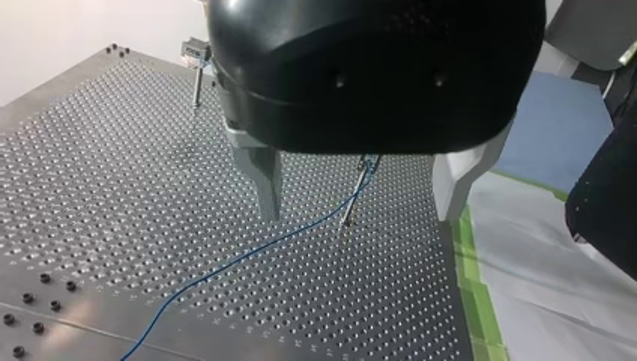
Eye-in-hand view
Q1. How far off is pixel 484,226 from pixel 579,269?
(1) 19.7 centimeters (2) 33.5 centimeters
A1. (1) 19.7 centimeters

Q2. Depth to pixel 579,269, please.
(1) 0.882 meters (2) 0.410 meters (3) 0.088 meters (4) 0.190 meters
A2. (1) 0.882 meters

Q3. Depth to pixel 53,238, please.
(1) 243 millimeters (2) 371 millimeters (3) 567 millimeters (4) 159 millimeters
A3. (3) 567 millimeters

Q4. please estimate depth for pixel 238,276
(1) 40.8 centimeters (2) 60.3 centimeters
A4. (2) 60.3 centimeters

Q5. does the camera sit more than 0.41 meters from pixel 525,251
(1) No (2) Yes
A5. (2) Yes

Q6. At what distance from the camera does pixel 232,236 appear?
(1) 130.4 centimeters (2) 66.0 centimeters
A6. (2) 66.0 centimeters

